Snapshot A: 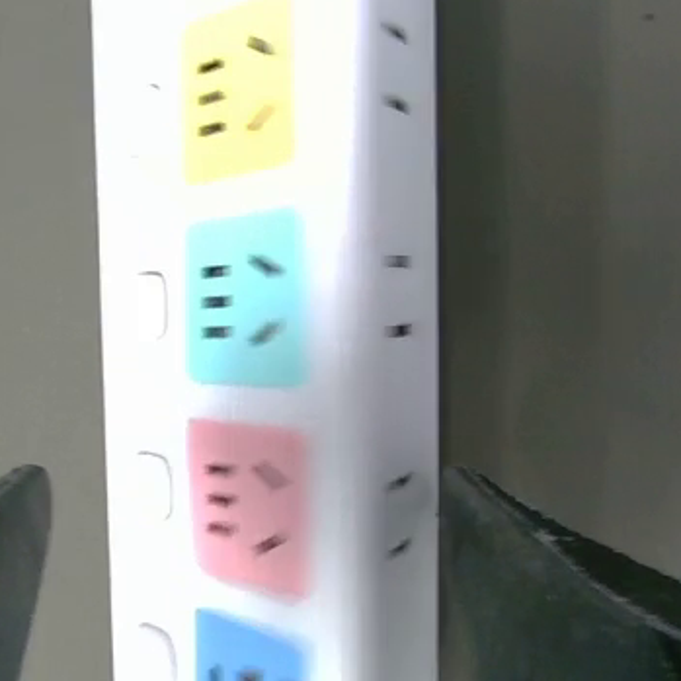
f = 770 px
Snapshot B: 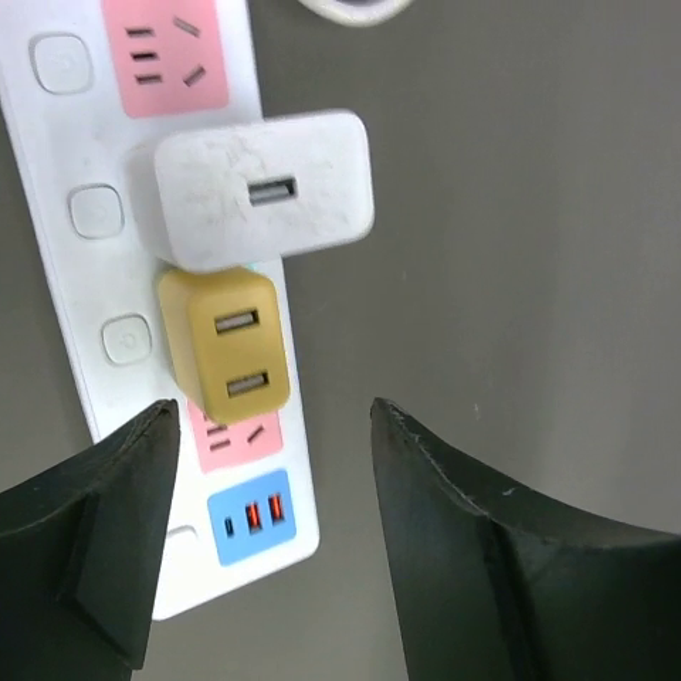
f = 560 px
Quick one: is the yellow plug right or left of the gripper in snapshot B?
Left

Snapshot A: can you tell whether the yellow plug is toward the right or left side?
Left

